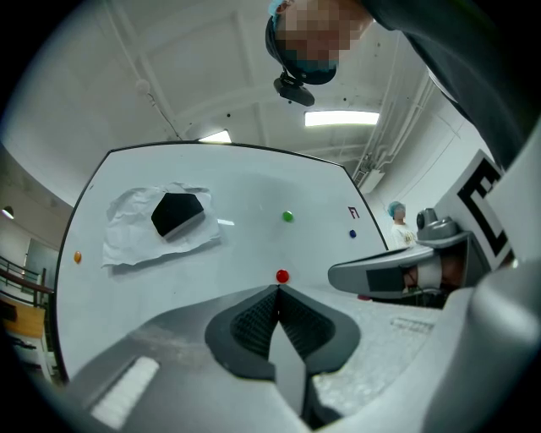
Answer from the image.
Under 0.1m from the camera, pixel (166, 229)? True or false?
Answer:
false
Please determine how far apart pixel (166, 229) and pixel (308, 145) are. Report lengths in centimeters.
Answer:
Around 294.5cm.
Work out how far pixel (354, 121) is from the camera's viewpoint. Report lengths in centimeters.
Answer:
It's roughly 136.9cm from the lens.
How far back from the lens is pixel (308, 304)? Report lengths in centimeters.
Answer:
Close to 7.0cm.
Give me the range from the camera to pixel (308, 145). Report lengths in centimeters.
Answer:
247.7cm.
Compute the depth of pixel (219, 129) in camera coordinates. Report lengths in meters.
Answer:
Approximately 1.944m.
